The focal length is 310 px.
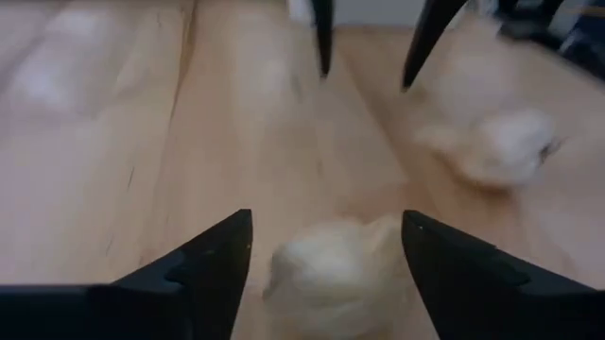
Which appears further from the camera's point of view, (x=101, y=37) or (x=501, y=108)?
(x=101, y=37)

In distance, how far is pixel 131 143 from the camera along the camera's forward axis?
18.9cm

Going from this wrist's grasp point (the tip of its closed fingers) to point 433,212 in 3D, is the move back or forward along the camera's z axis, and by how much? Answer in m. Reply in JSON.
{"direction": "forward", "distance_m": 0.045}

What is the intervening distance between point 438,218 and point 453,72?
16.6cm

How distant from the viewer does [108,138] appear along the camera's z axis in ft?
0.628

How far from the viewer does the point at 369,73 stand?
0.257m

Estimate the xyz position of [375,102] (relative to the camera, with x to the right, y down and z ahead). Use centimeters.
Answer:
(5.2, -5.2, 22.5)

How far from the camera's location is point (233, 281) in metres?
0.085

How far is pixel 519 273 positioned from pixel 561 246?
110 mm

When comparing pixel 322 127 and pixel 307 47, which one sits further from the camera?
pixel 307 47

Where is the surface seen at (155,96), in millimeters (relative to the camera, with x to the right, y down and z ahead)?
(-111, -56, 226)

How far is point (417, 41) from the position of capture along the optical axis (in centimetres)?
19.1

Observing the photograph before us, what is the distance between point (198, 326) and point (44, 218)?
0.440 ft

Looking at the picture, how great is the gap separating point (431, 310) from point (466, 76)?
9.04 inches

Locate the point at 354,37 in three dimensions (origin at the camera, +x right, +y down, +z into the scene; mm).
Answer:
(50, -138, 310)

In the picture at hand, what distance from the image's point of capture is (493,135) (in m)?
0.147

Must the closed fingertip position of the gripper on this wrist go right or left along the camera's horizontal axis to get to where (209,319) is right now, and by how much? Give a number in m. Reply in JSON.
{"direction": "left", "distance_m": 0.032}

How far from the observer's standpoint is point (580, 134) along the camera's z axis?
0.202 metres

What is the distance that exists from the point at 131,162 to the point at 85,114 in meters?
0.069

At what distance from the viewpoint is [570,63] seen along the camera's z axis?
0.275 meters

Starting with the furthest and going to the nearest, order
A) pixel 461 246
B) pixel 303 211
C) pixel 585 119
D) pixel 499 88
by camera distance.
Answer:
pixel 499 88, pixel 585 119, pixel 303 211, pixel 461 246

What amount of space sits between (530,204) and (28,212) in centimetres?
25.6

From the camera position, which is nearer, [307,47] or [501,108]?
[501,108]

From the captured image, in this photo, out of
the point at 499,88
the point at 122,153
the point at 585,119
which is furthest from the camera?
the point at 499,88

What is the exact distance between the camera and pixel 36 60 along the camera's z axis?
264 mm

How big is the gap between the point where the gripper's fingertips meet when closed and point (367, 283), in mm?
31

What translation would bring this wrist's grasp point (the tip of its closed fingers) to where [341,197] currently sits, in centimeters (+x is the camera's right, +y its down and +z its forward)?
(0.9, -0.6, 5.1)
